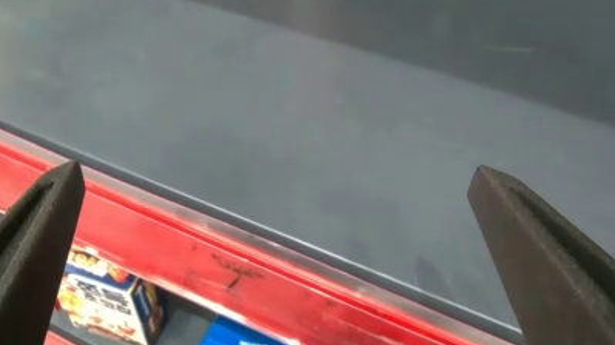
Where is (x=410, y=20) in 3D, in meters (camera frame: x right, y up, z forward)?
(0.071, 0.108, 0.375)

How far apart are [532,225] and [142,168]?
20.3 centimetres

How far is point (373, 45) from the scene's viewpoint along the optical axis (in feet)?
1.157

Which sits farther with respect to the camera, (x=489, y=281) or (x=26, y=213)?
(x=489, y=281)

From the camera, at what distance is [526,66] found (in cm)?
36.1

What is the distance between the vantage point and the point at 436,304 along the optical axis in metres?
0.244

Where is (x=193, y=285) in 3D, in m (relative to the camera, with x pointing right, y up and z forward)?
(-0.067, -0.065, 0.284)

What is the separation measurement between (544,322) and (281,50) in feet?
0.873

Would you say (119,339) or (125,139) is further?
(119,339)

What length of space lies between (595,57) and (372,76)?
16.3 centimetres

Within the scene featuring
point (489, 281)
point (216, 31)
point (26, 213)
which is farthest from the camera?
point (216, 31)

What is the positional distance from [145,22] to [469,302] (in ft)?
0.861

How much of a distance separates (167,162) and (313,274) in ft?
0.320

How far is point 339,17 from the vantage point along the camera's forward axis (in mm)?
366

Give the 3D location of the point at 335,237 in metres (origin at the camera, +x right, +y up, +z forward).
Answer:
(0.012, -0.033, 0.256)

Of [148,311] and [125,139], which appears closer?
[125,139]

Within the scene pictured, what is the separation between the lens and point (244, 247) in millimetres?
257

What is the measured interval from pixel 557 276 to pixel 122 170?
0.217 m

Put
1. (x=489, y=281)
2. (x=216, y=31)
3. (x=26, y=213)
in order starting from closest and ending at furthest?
1. (x=26, y=213)
2. (x=489, y=281)
3. (x=216, y=31)

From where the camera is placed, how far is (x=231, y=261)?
0.264 metres

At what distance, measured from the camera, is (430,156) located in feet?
0.979

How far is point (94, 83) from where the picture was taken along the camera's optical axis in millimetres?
292

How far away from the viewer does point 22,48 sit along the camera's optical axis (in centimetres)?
30.2
